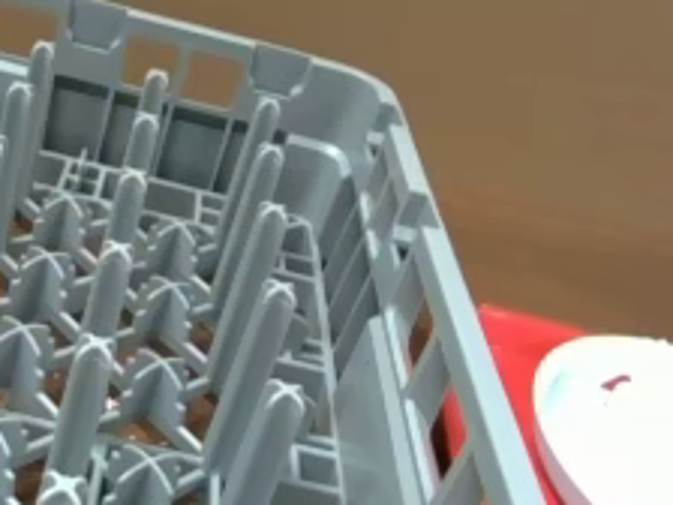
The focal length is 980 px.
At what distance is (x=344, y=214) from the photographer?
1.602 ft

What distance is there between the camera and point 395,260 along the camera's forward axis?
1.272 feet

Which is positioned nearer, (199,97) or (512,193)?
(199,97)

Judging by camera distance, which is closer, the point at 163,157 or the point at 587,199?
the point at 163,157

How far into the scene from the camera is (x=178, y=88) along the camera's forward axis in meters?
0.49

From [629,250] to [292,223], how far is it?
0.859 ft

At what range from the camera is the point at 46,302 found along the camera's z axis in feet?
1.27

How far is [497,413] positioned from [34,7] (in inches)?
12.20

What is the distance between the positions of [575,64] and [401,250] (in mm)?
295

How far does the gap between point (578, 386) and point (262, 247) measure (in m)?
0.19

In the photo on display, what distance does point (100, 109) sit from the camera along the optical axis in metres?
0.49

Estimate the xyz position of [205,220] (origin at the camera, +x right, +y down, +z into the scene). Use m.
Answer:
(-0.068, -0.016, 0.496)

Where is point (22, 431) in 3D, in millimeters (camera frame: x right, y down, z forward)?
(-103, 59, 308)

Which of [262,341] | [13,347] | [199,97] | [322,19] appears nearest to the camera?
[262,341]

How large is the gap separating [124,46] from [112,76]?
0.68 inches

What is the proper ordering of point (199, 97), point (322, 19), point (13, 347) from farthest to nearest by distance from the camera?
point (322, 19)
point (199, 97)
point (13, 347)

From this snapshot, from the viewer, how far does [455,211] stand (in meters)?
0.64

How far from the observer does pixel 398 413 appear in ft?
1.09

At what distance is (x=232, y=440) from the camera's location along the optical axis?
332 mm

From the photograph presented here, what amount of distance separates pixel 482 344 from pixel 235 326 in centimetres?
10.6

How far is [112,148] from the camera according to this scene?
0.50m

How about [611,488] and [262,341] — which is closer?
[262,341]

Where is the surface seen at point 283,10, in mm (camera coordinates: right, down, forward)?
(-33, -147, 595)
